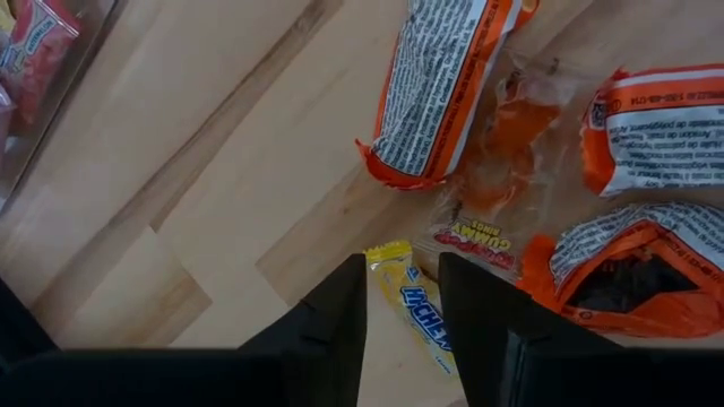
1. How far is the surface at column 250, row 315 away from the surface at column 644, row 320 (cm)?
That's roughly 14.1 cm.
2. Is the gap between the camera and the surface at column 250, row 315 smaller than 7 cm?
no
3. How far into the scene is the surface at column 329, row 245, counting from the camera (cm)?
Somewhere near 14.3 cm.
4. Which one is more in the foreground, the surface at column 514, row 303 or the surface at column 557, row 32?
The surface at column 514, row 303 is nearer the lens.
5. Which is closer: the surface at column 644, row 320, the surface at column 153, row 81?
Going with the surface at column 644, row 320.
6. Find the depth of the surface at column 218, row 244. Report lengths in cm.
Looks like 15.6 cm.
